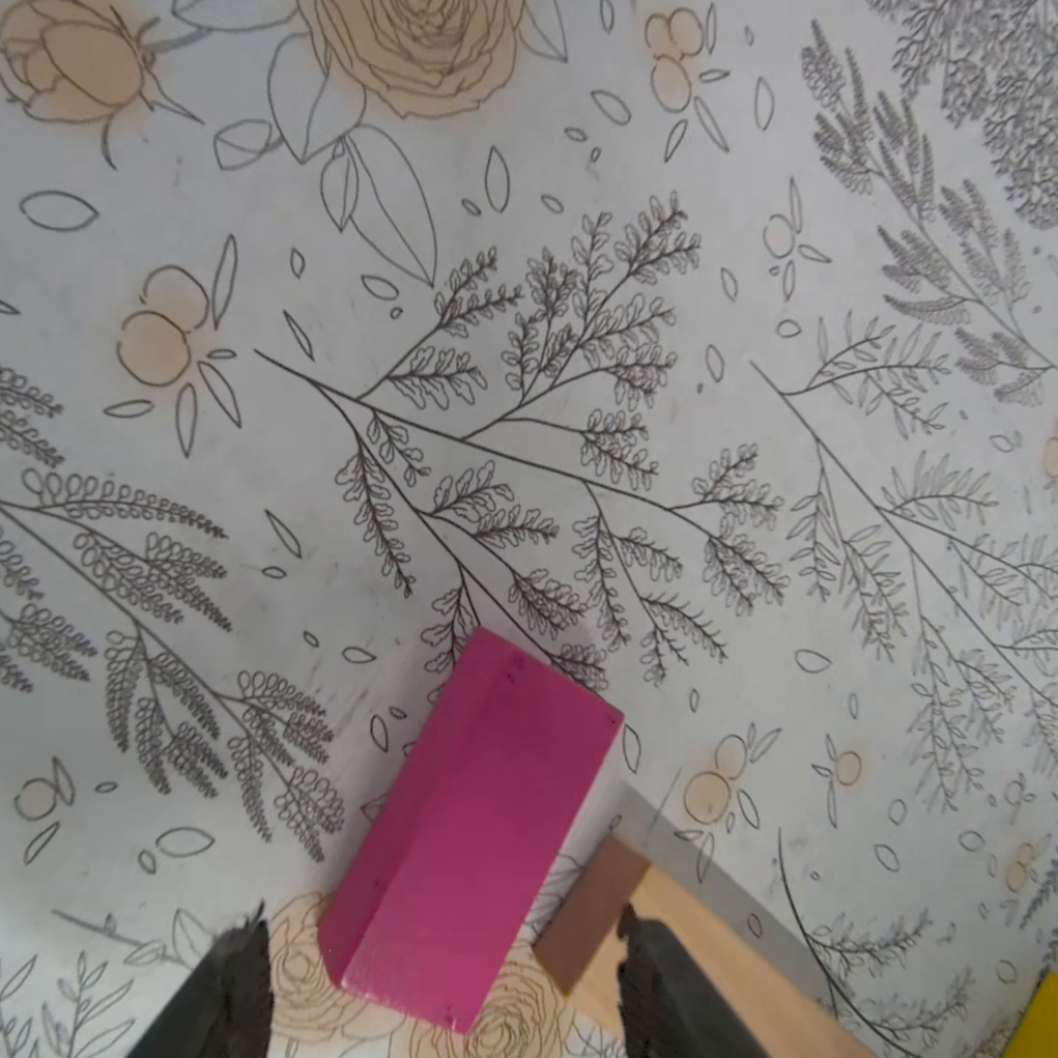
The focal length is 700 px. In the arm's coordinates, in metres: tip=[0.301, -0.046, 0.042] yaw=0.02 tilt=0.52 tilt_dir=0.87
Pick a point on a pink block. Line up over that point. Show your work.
Pink block: pixel (475, 825)
Spot straight below the gripper: (379, 866)
Offset right in the picture ≈ 0.016 m
Offset up in the picture ≈ 0.005 m
Picture right, in the arm's axes = (cos(yaw), sin(yaw)) = (cos(0.02), sin(0.02)) = (1.000, 0.020)
Picture up, in the arm's axes = (-sin(yaw), cos(yaw)) = (-0.020, 1.000)
Move = offset right · picture right + offset up · picture up = 0.016 · (1.000, 0.020) + 0.005 · (-0.020, 1.000) = (0.016, 0.005) m
Target = tip + move = (0.301, -0.046) + (0.016, 0.005) = (0.317, -0.041) m
Length of the move = √(0.016² + 0.005²) = 0.017 m
Already lined up (within 0.02 m)? 0.017 < 0.02, so yes
